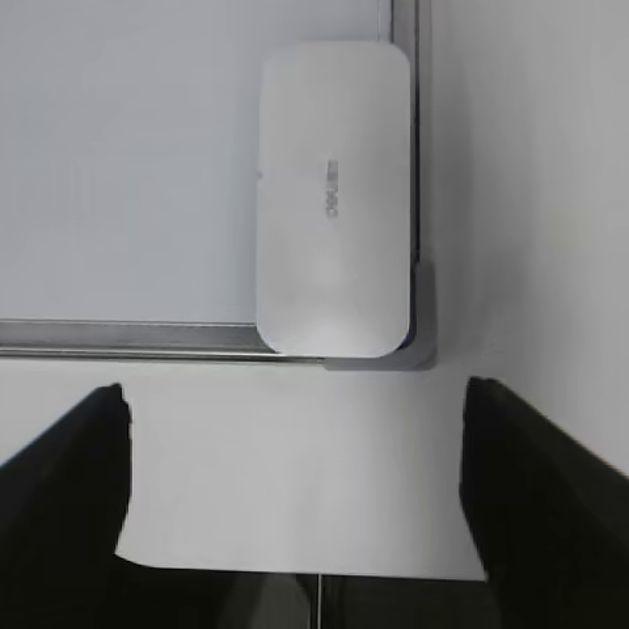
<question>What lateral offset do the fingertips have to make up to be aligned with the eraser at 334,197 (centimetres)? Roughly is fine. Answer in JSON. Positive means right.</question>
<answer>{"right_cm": 2}</answer>
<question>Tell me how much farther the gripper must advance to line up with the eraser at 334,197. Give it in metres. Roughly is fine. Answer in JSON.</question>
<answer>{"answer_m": 0.18}</answer>
